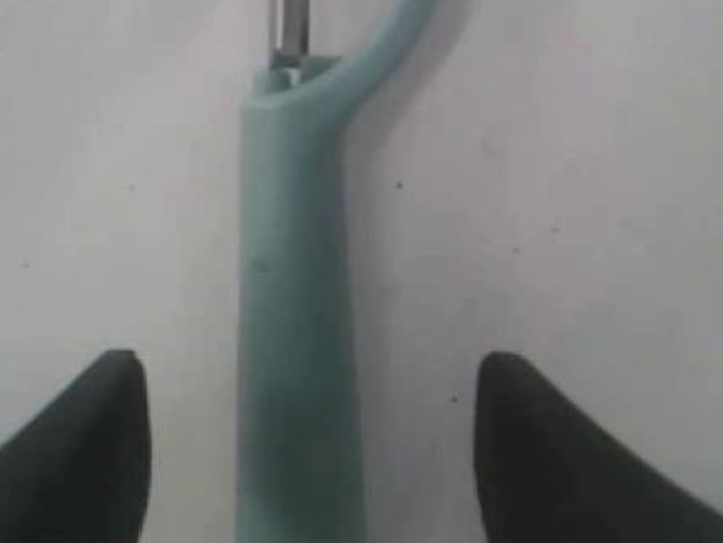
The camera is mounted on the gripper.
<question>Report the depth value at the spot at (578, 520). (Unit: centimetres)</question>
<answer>About 8.5 centimetres</answer>
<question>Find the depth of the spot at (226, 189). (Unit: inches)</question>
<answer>About 5.6 inches</answer>
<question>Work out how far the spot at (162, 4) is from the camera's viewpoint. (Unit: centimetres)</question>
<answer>About 13.2 centimetres</answer>
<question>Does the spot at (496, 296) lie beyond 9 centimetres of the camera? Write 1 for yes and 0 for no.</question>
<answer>1</answer>
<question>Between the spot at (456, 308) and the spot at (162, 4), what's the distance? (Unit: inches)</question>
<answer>About 2.9 inches</answer>
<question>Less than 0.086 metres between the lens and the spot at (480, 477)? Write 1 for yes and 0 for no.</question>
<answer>0</answer>
